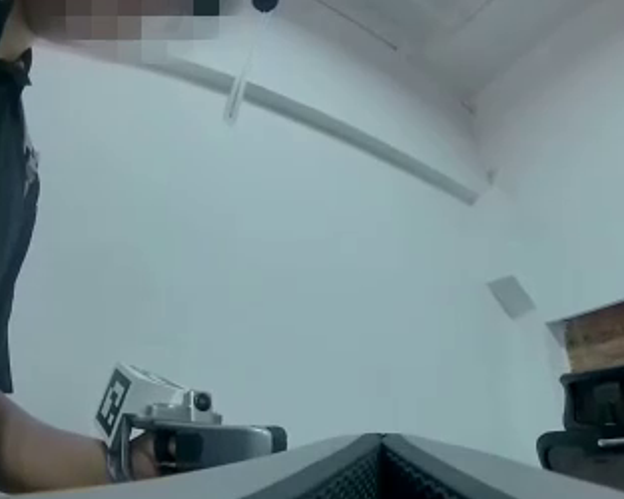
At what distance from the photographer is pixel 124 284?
2.295 feet

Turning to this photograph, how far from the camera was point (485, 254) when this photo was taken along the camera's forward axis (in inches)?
52.84

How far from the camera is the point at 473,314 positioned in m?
1.142

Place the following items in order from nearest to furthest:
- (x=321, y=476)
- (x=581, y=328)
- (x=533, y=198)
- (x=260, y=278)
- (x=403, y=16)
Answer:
1. (x=321, y=476)
2. (x=260, y=278)
3. (x=581, y=328)
4. (x=533, y=198)
5. (x=403, y=16)

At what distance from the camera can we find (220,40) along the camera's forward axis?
1103 millimetres

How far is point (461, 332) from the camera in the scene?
107.1 cm

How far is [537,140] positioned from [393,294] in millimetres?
1279

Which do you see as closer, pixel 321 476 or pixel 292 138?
pixel 321 476

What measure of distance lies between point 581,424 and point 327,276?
82.9 centimetres

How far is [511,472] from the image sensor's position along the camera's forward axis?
57 mm

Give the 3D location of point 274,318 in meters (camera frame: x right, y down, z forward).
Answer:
(-0.106, 0.184, 0.815)

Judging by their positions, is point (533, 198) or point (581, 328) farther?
point (533, 198)

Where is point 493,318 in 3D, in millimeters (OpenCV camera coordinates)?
(828, 308, 1188)

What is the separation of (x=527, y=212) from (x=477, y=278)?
1.625ft

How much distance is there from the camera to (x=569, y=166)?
1149mm

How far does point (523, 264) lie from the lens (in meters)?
1.273

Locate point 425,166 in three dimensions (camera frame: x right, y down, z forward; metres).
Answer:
(0.519, -0.404, 1.342)

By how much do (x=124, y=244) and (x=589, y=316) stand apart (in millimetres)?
1793

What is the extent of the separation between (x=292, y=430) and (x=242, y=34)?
1445mm

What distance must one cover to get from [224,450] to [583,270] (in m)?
1.493

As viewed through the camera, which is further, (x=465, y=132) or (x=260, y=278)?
(x=465, y=132)

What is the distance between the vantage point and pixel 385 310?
97.3cm

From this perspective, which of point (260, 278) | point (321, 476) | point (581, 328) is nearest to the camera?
point (321, 476)
